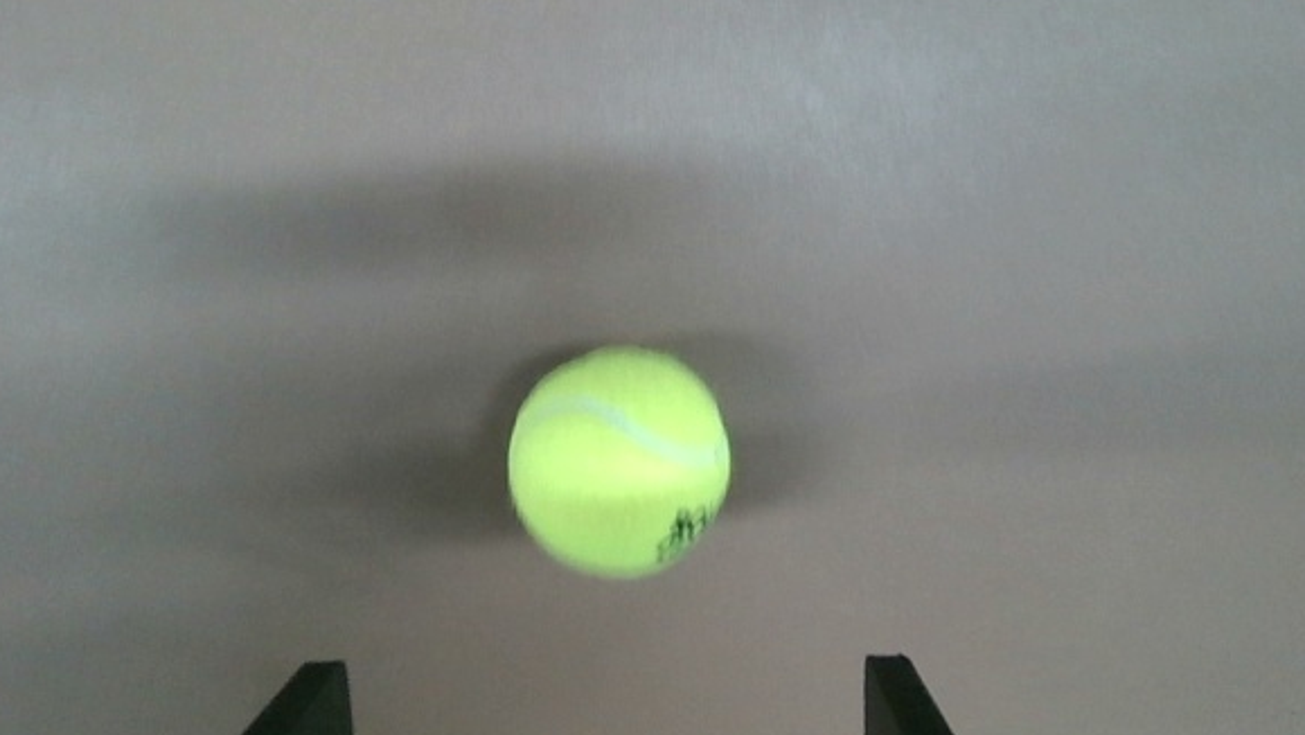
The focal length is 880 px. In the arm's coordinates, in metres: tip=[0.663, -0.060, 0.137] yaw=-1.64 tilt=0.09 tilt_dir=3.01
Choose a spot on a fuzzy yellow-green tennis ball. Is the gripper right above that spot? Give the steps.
Fuzzy yellow-green tennis ball: pixel (618, 443)
Where the gripper would land: (626, 503)
Gap right in the image ≈ -0.002 m
Gap up in the image ≈ 0.018 m
Image right, in the arm's axes = (cos(yaw), sin(yaw)) = (cos(-1.64), sin(-1.64)) = (-0.069, -0.998)
Image up, in the arm's axes = (-sin(yaw), cos(yaw)) = (0.998, -0.069)
Move = gap right · image right + gap up · image up = -0.002 · (-0.069, -0.998) + 0.018 · (0.998, -0.069) = (0.018, 0.001) m
New position = tip + move = (0.663, -0.060) + (0.018, 0.001) = (0.681, -0.059) m
Length of the move = √(0.018² + 0.001²) = 0.018 m
Lined up (within 0.02 m)? 0.018 < 0.02, so yes
